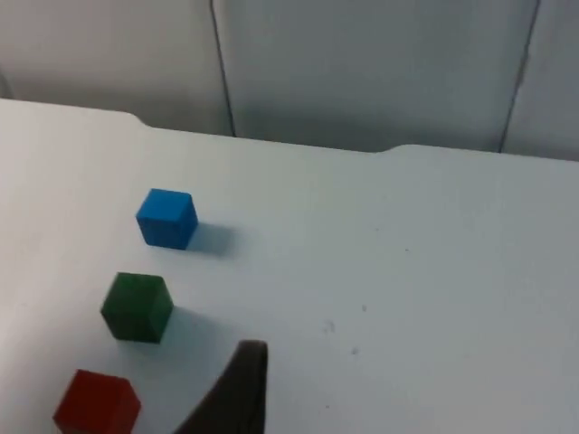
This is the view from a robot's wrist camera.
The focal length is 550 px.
Tell me how far into the scene the blue cube sits, measured from the camera. Use cm. Roughly is fine. Just the number.
Answer:
62
I'd like to know the width of the blue cube. Use cm. Roughly is fine. Just the number.
Answer:
7
